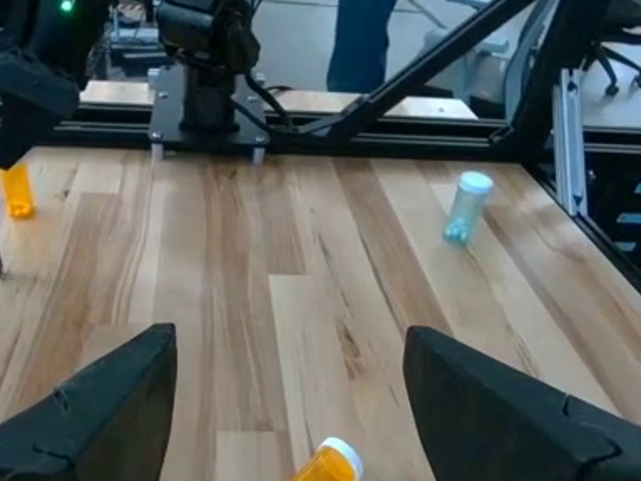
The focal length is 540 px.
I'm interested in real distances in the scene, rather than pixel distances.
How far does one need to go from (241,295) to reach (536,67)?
1.367 feet

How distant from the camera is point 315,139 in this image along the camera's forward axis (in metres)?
0.604

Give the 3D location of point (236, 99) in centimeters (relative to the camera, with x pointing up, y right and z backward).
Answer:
(15.1, -9.1, -58.1)

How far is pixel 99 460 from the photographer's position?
60 mm

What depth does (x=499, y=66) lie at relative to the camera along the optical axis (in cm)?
195.2

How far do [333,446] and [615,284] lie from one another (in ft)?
1.091

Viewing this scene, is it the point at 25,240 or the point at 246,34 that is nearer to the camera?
the point at 25,240

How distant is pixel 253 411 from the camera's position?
1.086ft

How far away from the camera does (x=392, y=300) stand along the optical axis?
0.436m

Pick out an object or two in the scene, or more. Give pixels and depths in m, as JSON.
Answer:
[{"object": "orange bottle", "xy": [20, 191], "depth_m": 0.429}]

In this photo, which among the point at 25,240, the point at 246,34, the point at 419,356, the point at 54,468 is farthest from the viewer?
the point at 246,34

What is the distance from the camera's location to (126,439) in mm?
69

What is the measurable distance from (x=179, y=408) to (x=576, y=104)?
517mm

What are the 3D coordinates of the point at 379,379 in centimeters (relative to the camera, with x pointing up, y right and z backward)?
(-9.3, 3.8, -36.9)

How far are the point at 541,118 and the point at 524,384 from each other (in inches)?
24.13

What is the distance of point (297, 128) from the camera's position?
0.603 meters

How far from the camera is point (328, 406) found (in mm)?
344

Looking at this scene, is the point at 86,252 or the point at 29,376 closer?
the point at 29,376
